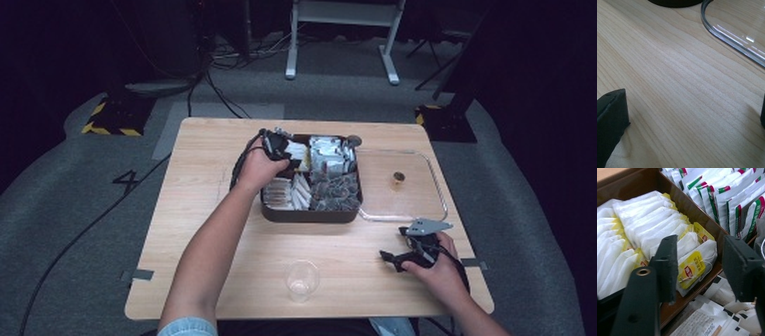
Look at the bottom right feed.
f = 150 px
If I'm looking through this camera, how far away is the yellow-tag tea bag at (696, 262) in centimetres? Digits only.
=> 14.2
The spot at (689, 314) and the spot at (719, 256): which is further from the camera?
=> spot at (719, 256)
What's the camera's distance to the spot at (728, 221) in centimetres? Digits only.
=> 15.0
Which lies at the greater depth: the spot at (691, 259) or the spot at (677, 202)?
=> spot at (677, 202)
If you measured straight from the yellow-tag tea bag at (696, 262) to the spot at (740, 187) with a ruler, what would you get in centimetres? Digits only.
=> 8.6
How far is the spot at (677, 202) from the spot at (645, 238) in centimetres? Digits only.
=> 5.9
